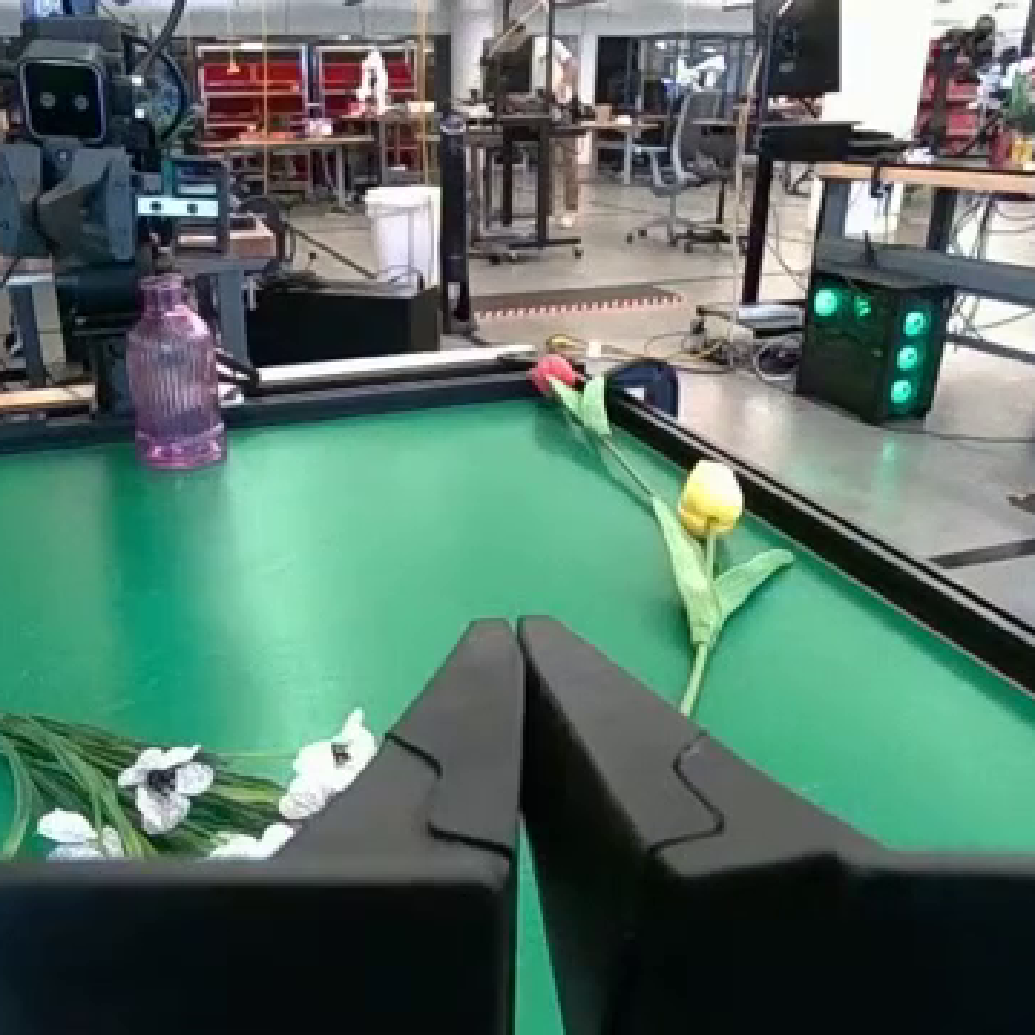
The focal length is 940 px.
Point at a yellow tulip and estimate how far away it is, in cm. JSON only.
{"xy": [714, 493], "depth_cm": 51.2}
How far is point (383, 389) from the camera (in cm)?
77.4
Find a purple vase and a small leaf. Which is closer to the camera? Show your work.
Purple vase: at (171, 334), depth ≈ 62.2 cm
Small leaf: at (682, 550), depth ≈ 47.1 cm
Compare the depths: 47.1 < 62.2
Answer: small leaf
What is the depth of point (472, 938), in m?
0.03
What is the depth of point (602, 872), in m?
0.07
